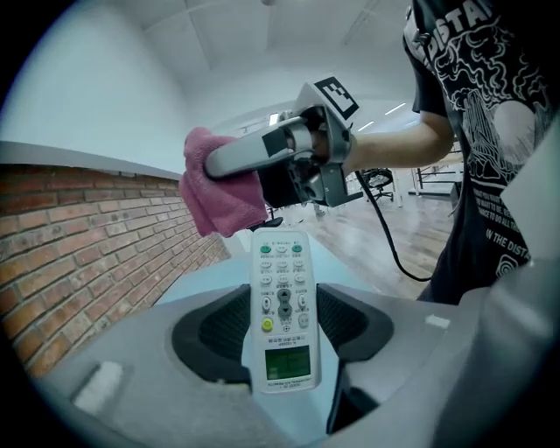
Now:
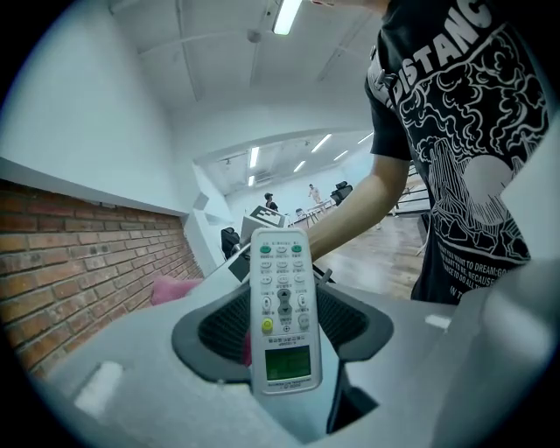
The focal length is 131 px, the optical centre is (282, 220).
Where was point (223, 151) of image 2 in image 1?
[239, 119]
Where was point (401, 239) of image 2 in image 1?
[421, 220]
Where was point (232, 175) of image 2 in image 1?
hidden
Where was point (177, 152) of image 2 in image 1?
[193, 122]
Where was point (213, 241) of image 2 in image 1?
hidden
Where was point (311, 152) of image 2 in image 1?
hidden
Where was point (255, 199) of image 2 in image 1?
hidden
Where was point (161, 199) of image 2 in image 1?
[180, 167]
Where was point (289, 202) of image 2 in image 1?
hidden
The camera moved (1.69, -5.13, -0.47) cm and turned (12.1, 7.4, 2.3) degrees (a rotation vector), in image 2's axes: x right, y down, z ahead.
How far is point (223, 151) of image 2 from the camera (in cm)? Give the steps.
Same point in image 1: (239, 119)
Lens distortion: too large to triangulate
Estimated depth ≈ 162.4 cm
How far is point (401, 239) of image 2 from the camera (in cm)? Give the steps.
Same point in image 1: (421, 220)
Lens distortion: too large to triangulate
Estimated depth ≈ 156.7 cm
